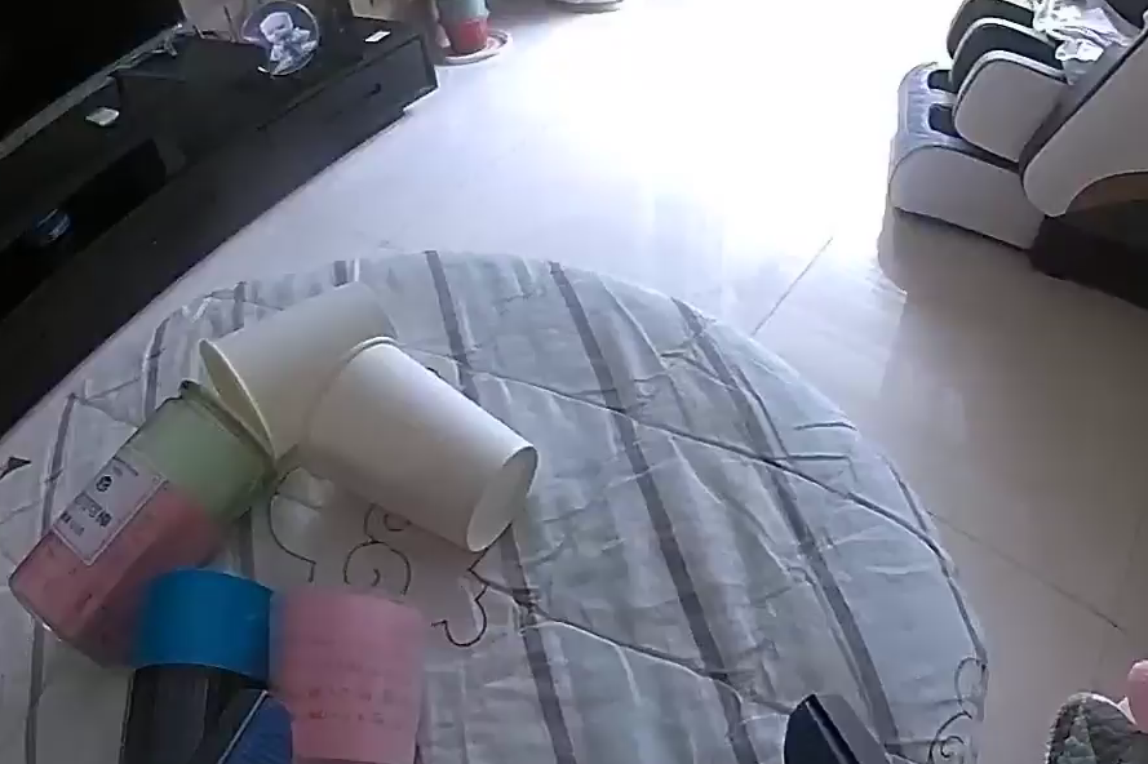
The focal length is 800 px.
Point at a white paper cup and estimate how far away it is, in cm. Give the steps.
Position in the image: (394, 434)
Edge pixels: (383, 506), (461, 395)
Size in pixels = √((461 - 383)² + (506 - 395)²) = 136 px
True size ≈ 5.8 cm
Depth = focal length × true size / size in pixels = 800 × 5.8 / 136 = 34.1 cm
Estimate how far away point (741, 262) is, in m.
1.512
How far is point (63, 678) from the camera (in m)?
0.347
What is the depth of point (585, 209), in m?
1.650
